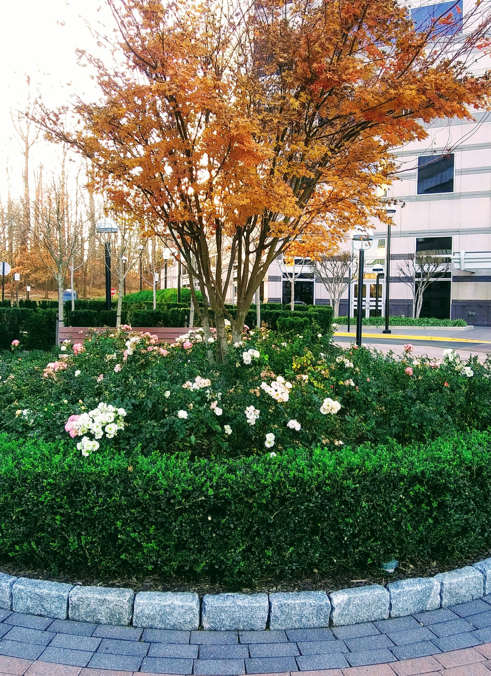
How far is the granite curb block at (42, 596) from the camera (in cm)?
256.1
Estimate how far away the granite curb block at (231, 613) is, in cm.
246.3
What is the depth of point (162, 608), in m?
2.469
